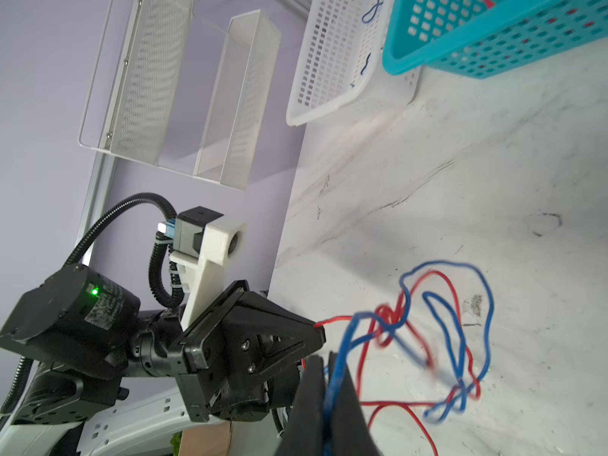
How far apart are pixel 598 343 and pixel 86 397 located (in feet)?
1.310

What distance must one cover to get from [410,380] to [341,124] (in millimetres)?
422

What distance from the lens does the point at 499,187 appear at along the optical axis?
0.738 feet

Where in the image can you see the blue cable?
(490, 307)

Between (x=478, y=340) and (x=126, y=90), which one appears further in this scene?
(x=126, y=90)

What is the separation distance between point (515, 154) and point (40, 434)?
0.554 m

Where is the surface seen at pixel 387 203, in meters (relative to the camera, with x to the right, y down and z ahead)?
(0.119, -0.033, 0.353)

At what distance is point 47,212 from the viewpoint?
1.763ft

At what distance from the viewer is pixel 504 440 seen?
0.192 m

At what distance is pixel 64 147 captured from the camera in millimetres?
531

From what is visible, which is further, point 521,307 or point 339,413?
point 521,307

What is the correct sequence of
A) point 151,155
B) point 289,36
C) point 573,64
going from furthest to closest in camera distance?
point 289,36 → point 151,155 → point 573,64

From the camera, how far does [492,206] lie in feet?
0.746

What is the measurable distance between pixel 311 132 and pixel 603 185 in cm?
54.2

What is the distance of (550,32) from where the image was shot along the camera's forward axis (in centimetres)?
16.9

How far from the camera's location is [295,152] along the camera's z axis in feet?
2.356

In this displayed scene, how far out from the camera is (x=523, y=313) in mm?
194

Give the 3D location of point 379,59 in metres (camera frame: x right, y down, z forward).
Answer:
(0.080, -0.169, 0.263)
